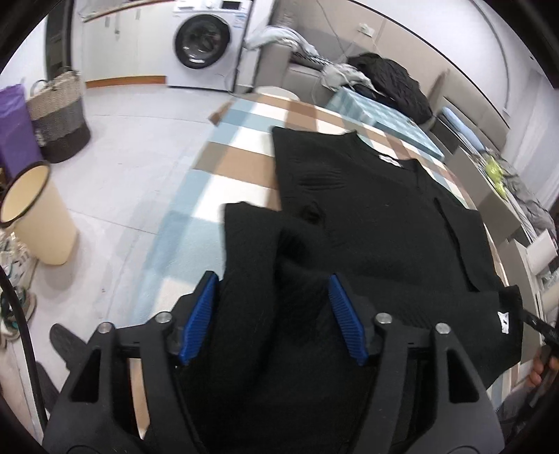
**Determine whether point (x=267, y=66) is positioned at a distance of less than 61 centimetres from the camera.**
No.

